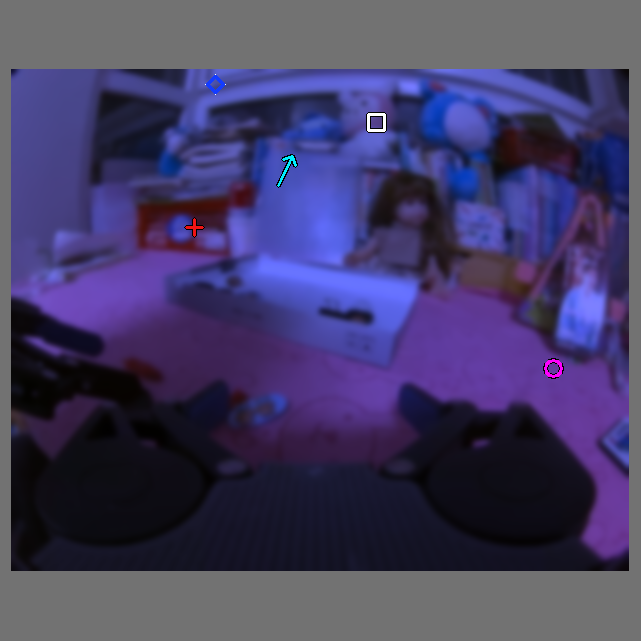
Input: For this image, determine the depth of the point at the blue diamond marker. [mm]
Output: 731mm.
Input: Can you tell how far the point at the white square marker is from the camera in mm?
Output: 590mm.
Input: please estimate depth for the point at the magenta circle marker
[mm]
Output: 254mm.
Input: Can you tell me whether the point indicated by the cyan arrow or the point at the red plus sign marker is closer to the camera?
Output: The point indicated by the cyan arrow.
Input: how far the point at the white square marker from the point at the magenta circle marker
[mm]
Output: 655mm.
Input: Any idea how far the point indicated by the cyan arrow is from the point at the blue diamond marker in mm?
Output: 568mm.
